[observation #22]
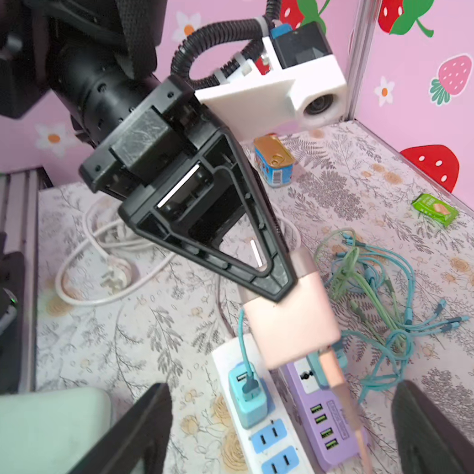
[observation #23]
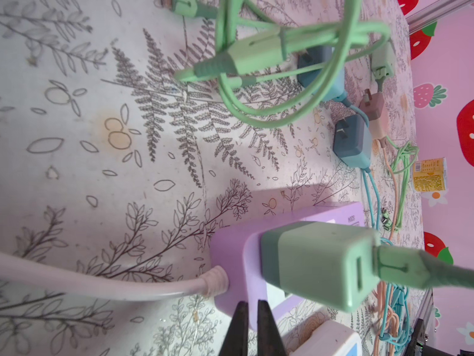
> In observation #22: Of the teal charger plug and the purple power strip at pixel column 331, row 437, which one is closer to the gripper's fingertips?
the teal charger plug
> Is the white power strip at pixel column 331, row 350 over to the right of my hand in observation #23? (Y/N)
Y
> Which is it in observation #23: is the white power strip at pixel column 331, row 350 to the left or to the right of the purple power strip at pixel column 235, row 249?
right
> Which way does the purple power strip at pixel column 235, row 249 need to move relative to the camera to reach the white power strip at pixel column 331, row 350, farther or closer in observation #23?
farther
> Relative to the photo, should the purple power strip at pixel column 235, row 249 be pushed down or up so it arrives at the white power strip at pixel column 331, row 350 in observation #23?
down
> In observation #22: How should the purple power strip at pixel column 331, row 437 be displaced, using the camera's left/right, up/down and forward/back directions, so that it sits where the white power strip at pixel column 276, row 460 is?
left: 5.3 centimetres / down: 1.1 centimetres / back: 1.4 centimetres
